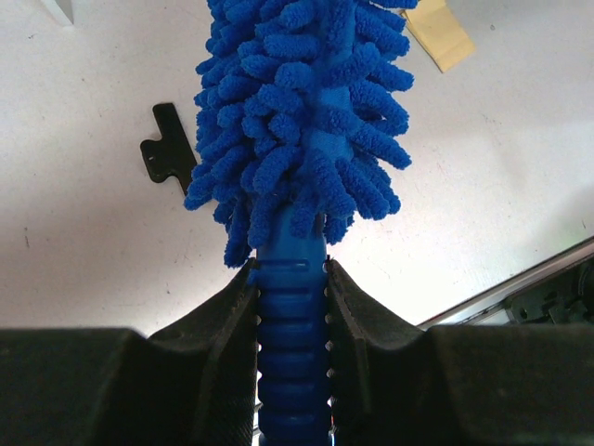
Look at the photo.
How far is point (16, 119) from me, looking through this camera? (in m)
0.328 m
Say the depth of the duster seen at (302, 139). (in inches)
4.5 in
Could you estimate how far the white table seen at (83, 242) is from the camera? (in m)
0.323 m
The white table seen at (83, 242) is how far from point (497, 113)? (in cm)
43.1 cm
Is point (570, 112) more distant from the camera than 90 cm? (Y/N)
N
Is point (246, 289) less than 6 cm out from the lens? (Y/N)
N
